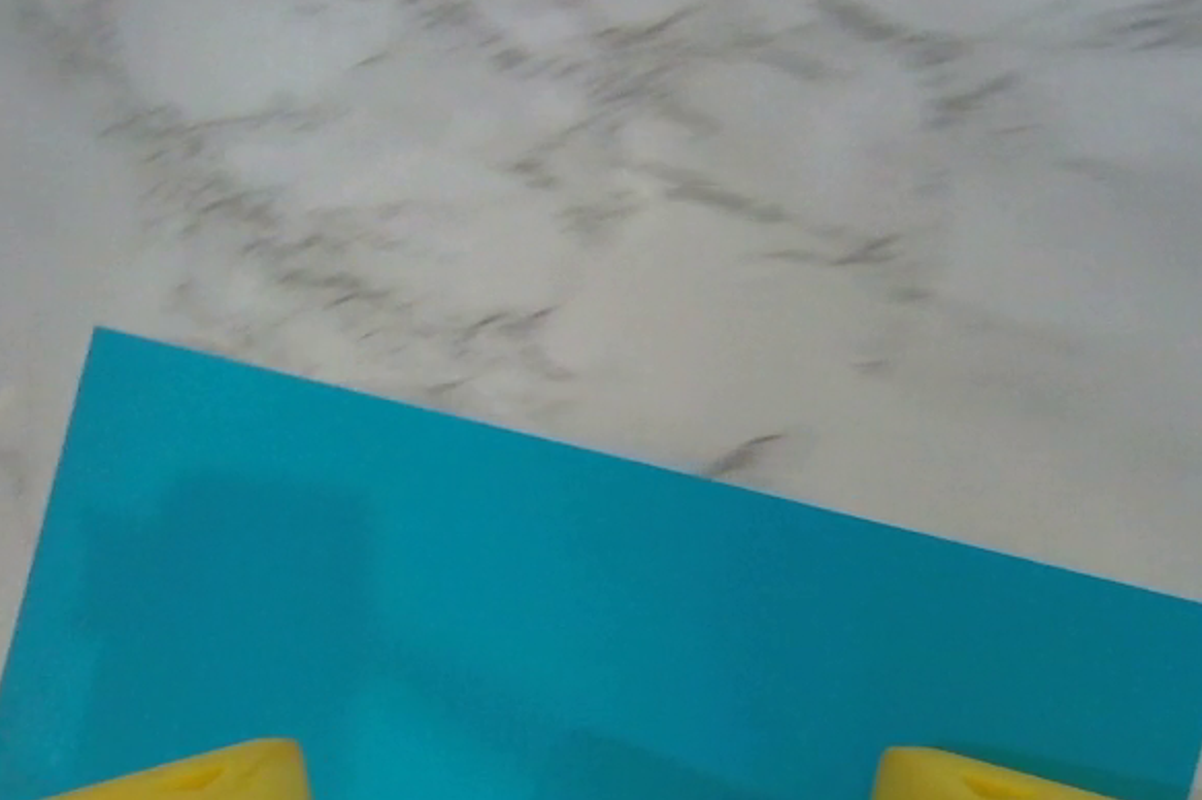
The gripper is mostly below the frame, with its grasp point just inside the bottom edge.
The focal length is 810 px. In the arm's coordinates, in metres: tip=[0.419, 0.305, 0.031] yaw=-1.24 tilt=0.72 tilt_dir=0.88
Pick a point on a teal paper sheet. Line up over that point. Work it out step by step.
Teal paper sheet: pixel (594, 693)
Spot straight below the gripper: (639, 764)
Gap right in the picture: about -0.007 m
Gap up in the picture: about 0.009 m
Picture right, in the arm's axes = (cos(yaw), sin(yaw)) = (cos(-1.24), sin(-1.24)) = (0.325, -0.946)
Picture up, in the arm's axes = (-sin(yaw), cos(yaw)) = (0.946, 0.325)
Move = gap right * picture right + gap up * picture up = -0.007 * (0.325, -0.946) + 0.009 * (0.946, 0.325) = (0.006, 0.010) m
Goal = tip + move = (0.419, 0.305) + (0.006, 0.010) = (0.425, 0.315) m
Distance to move = sqrt(0.006^2 + 0.010^2) = 0.012 m
Lined up before the move (within 0.02 m)? 0.012 < 0.02, so yes
